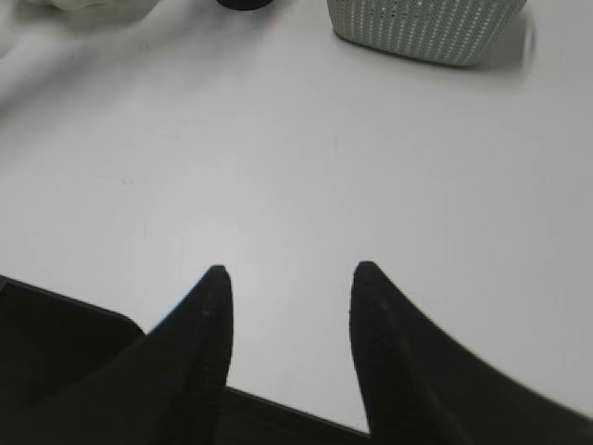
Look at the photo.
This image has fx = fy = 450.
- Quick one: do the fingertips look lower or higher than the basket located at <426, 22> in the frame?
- lower
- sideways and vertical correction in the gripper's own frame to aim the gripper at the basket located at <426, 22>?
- 12.9 centimetres to the right, then 5.2 centimetres up
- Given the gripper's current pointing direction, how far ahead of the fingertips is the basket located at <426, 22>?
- around 35.2 centimetres
